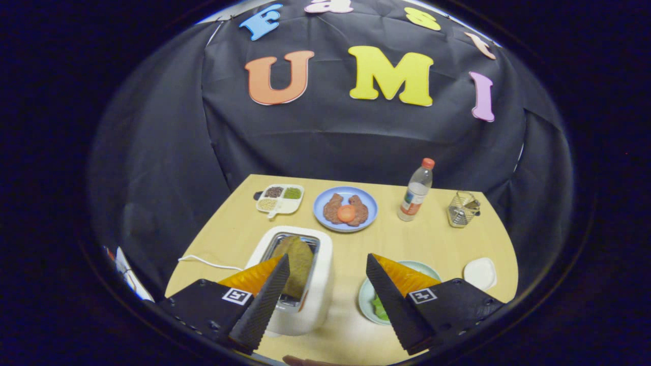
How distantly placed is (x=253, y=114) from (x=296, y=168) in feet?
1.195

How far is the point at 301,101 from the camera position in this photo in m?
0.593

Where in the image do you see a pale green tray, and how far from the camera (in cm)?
(367, 300), 25.9 cm

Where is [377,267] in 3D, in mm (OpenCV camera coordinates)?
(39, 77, 114)

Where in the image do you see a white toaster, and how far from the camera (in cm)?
[315, 284], 17.7 cm

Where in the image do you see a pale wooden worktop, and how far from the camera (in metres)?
(437, 244), 0.382 metres

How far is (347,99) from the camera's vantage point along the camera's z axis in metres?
0.581

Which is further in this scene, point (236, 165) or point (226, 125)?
point (236, 165)

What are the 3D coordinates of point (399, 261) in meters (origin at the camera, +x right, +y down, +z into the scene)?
(0.174, 0.217, 0.344)

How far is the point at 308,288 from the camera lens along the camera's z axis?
0.170 m

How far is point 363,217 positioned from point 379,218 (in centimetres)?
6.2

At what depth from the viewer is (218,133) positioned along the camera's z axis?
2.043ft

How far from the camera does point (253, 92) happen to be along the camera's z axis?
1.786ft

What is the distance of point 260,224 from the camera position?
18.03 inches

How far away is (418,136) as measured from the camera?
624mm

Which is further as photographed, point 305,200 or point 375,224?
point 305,200

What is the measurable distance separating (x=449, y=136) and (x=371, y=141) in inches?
15.54

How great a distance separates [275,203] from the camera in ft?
1.724

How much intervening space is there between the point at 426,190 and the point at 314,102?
0.567 m

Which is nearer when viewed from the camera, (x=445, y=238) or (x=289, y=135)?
(x=445, y=238)
